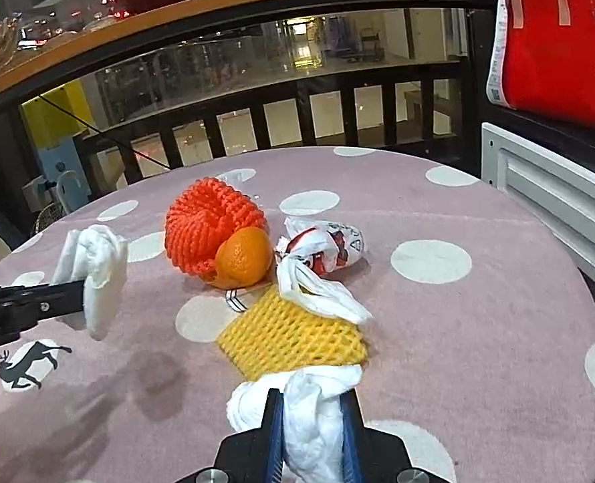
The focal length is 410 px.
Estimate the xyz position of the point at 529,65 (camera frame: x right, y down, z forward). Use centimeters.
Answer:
(36.6, -30.2, 54.9)

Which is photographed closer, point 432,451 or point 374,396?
point 432,451

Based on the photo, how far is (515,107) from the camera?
618 millimetres

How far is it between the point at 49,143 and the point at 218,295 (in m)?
1.166

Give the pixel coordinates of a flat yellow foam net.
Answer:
[291, 333]

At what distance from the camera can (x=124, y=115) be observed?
1226 mm

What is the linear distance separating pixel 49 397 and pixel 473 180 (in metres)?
0.507

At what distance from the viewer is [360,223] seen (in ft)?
1.372

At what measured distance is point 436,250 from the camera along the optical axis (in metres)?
0.352

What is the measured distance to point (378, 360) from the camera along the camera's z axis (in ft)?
0.826

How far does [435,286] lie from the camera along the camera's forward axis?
0.308m

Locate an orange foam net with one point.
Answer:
[208,226]

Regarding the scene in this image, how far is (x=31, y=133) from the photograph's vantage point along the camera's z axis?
108.0 cm

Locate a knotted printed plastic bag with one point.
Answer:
(321, 250)

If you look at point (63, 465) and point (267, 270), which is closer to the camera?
point (63, 465)

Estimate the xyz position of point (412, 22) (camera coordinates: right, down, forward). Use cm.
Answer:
(36.5, -74.2, 119.5)

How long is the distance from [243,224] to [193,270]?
0.190 feet

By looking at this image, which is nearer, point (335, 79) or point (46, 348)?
point (46, 348)

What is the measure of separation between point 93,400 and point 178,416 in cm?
7.8

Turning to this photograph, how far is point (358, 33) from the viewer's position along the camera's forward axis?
3.932 ft
